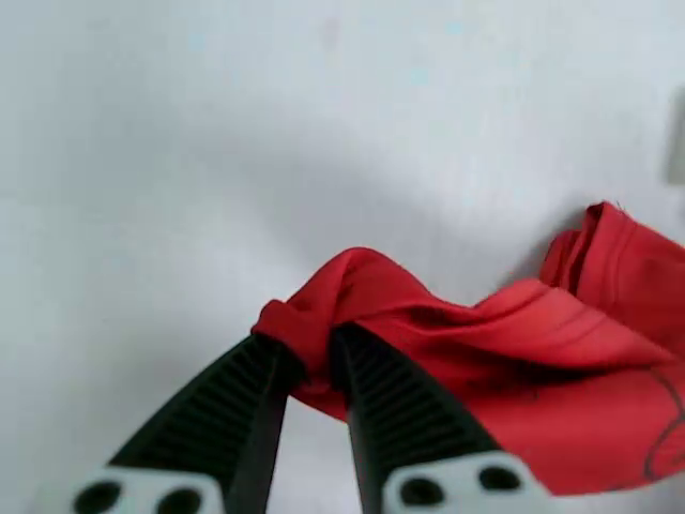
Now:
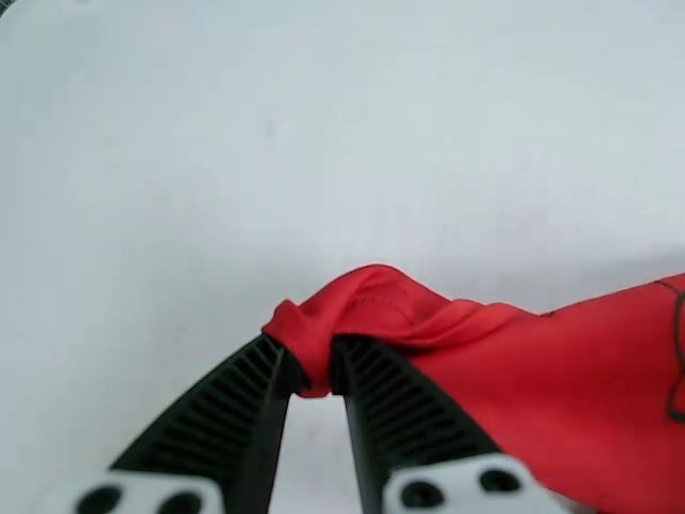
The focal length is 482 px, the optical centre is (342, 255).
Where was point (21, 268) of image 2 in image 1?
[85, 175]
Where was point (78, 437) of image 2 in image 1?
[170, 339]
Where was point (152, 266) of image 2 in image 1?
[219, 190]
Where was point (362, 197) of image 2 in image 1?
[424, 143]
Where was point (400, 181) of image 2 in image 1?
[463, 131]
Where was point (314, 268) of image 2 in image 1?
[375, 211]
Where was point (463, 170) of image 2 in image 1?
[525, 127]
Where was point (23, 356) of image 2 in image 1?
[105, 264]
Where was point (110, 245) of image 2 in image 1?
[174, 163]
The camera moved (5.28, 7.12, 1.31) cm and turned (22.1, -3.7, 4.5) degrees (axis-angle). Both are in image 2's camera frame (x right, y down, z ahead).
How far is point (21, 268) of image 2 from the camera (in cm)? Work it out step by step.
Same point in image 1: (85, 175)
Lens distortion: small
Corrected for the turn = (85, 175) rotated by (-22.1, 3.7, -4.5) degrees = (122, 382)
Disparity in y = 382 - 268 = 114 px
Pixels from centre = 382 - 255 = 127 px
Depth = (focal length × move down - pixels from centre × move ahead) / disparity = (482 × 7.12 - 127 × 1.31) / 114 = (3431.84 - 166.37) / 114 = 3265.47 / 114 = 28.6 cm
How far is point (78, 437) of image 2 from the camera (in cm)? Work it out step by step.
Same point in image 1: (170, 339)
Lens distortion: small
Corrected for the turn = (170, 339) rotated by (-22.1, 3.7, -4.5) degrees = (196, 566)
Disparity in y = 566 - 437 = 129 px
Pixels from centre = 566 - 255 = 311 px
Depth = (focal length × move down - pixels from centre × move ahead) / disparity = (482 × 7.12 - 311 × 1.31) / 129 = (3431.84 - 407.41) / 129 = 3024.43 / 129 = 23.4 cm
